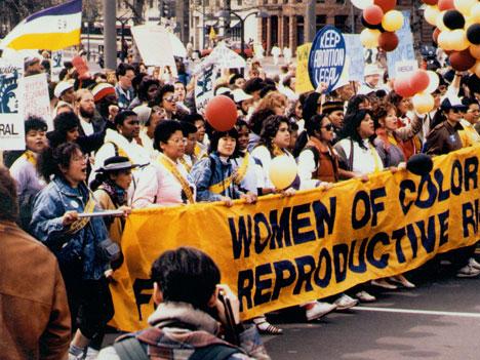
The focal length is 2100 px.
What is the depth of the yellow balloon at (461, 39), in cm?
1696.6
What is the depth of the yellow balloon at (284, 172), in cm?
1428.7
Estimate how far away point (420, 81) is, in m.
18.424
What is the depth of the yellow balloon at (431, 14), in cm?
1933.2
